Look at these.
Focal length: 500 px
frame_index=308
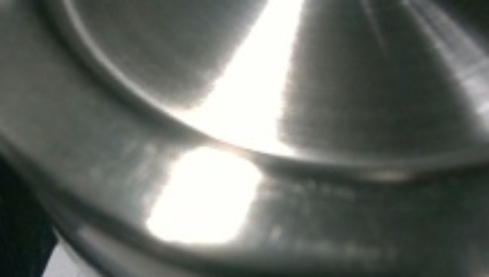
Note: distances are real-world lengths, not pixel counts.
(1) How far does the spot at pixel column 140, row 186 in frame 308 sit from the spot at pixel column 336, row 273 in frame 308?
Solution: 1 in
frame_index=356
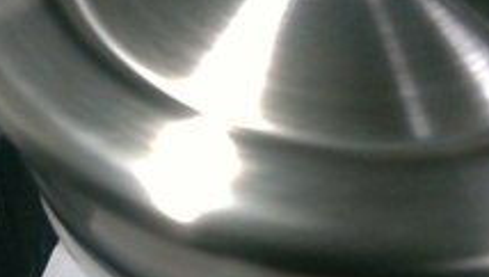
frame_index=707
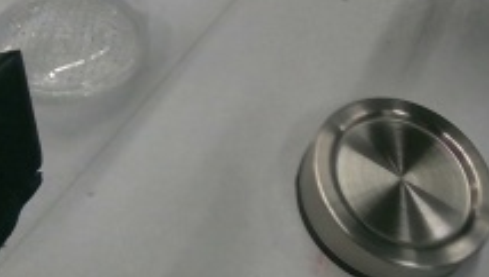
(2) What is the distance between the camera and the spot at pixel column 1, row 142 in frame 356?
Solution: 3 in
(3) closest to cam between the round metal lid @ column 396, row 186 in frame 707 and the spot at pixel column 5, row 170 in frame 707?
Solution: the spot at pixel column 5, row 170 in frame 707
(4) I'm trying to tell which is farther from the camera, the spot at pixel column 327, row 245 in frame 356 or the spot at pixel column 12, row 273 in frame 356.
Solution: the spot at pixel column 12, row 273 in frame 356
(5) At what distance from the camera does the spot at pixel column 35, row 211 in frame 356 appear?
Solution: 3 in
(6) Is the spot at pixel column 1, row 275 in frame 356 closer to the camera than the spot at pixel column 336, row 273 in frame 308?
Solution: no
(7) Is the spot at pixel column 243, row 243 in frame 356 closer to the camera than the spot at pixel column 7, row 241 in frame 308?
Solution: yes
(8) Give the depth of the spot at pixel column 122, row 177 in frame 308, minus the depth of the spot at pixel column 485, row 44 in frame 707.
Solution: -8 in
